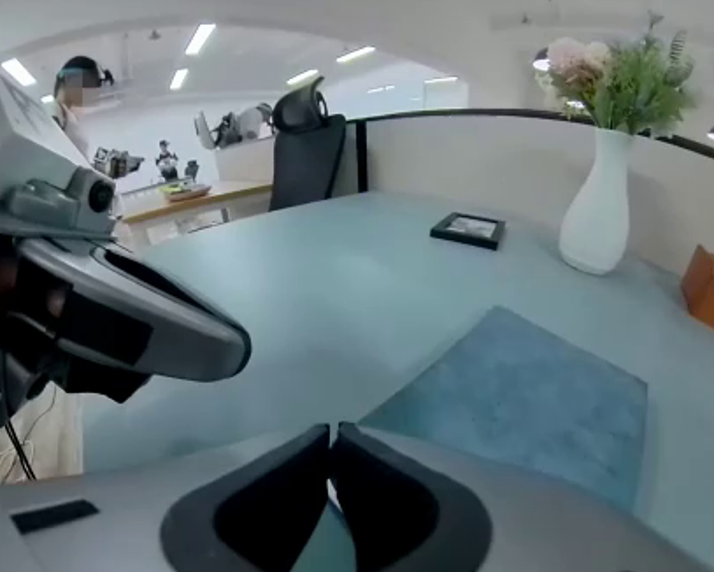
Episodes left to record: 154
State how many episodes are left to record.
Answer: 154 episodes
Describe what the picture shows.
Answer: A black gripper points over a pale blue-green desk holding a blue mat, a small black frame and a white vase of flowers, with another robot arm at the left and a person, a chair and more equipment in the room behind.
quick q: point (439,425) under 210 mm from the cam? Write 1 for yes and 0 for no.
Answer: 1
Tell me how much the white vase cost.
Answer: I can't tell what the vase cost from a photo.
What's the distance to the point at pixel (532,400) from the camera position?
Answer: 144 mm
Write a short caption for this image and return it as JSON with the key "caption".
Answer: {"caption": "A robot gripper over a pale blue-green desk with a vase of flowers and a small black frame"}
